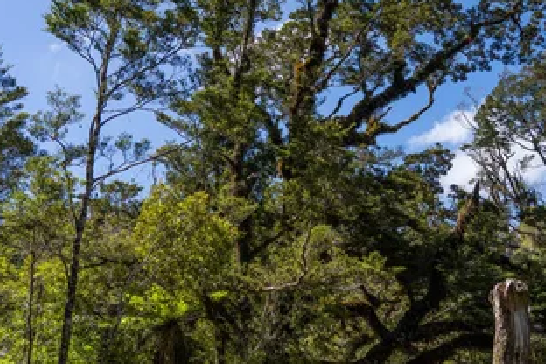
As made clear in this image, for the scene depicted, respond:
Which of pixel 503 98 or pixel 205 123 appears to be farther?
pixel 503 98

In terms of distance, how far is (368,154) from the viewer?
9.95m

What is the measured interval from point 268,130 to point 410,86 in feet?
10.0

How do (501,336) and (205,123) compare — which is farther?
(205,123)

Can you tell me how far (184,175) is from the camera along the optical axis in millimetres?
11747

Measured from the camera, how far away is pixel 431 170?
11369 mm

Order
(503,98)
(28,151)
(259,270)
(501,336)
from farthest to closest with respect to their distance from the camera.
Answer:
(503,98)
(28,151)
(259,270)
(501,336)

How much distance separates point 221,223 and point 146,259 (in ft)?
3.45

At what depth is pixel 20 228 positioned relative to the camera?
25.1ft

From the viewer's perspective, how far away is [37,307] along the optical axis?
8.62m

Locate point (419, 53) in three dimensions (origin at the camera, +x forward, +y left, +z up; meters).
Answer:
(11.08, -2.94, 2.59)

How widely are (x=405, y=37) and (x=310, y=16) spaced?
2180mm

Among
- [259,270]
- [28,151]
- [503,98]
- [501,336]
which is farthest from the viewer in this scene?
[503,98]

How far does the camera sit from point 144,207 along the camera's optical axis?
8048 millimetres

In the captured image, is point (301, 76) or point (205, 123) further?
point (301, 76)

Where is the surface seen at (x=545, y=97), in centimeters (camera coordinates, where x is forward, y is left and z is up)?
(1790, -903, 281)

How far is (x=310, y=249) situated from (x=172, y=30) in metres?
3.59

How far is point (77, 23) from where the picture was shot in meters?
7.48

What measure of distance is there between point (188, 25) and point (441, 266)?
17.4 feet

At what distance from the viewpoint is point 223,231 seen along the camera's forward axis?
7933 millimetres

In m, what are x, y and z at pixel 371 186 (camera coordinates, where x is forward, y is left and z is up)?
(9.03, -1.59, -0.06)

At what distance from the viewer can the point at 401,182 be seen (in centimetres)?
974

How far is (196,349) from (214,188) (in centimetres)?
299
